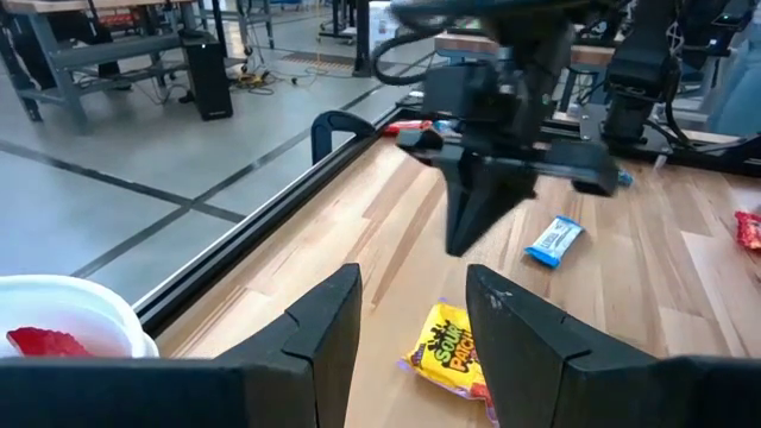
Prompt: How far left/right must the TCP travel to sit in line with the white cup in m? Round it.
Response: 0.16 m left

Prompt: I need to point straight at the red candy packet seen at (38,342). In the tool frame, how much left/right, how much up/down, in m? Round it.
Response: 0.16 m left / 0.05 m down

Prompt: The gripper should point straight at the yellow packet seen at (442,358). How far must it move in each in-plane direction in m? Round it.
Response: 0.03 m right / 0.12 m down

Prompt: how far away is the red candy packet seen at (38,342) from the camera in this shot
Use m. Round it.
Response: 0.17 m

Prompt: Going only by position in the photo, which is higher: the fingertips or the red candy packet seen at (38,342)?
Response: the fingertips

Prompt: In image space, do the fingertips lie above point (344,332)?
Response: yes

